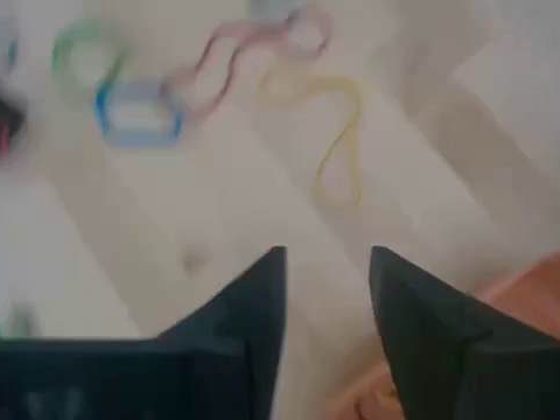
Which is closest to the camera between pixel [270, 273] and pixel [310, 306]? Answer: Pixel [270, 273]
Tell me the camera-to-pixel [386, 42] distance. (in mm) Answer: ~278 mm
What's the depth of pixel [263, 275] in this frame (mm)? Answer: ~87 mm
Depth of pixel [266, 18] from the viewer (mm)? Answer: ~288 mm
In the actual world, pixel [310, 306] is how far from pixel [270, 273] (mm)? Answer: ~166 mm
